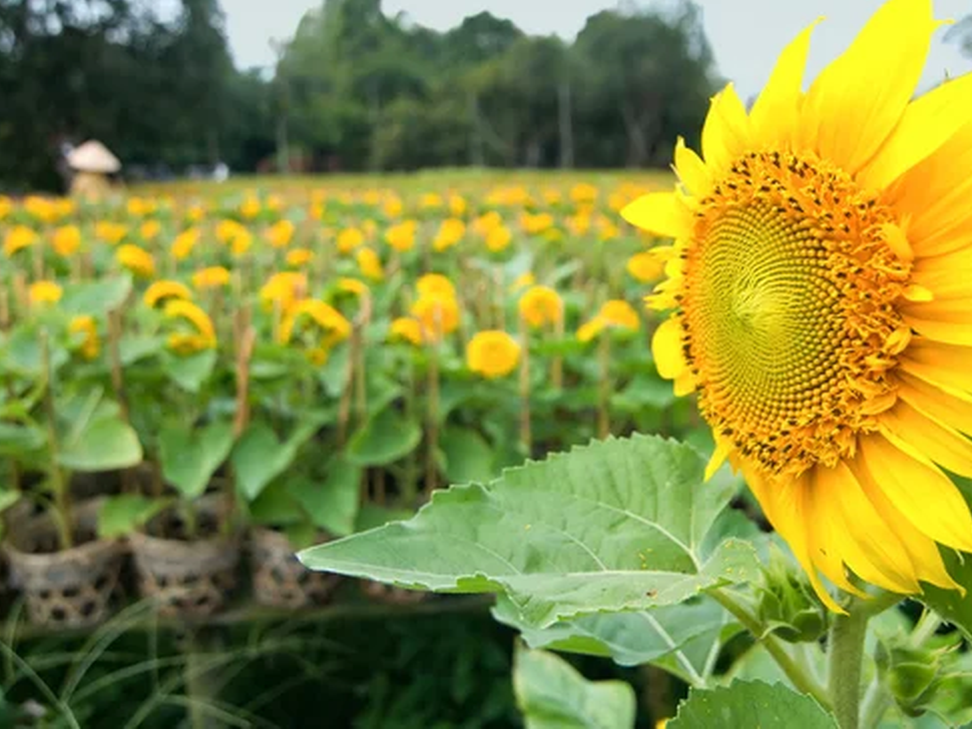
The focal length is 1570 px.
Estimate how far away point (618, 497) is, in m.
0.570
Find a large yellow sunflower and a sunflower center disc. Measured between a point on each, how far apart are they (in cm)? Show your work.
Large yellow sunflower: pixel (876, 295), depth ≈ 48.3 cm
Sunflower center disc: pixel (794, 309), depth ≈ 51.1 cm
Offset across the image ≈ 2.1 cm
Depth offset = 51.1 - 48.3 = 2.8 cm
Total distance = √(offset across the image² + depth offset²) = √(2.1² + 2.8²) = 3.5 cm
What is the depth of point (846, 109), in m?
0.486
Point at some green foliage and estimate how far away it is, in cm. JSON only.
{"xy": [562, 533], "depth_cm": 54.3}
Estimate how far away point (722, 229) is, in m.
0.532
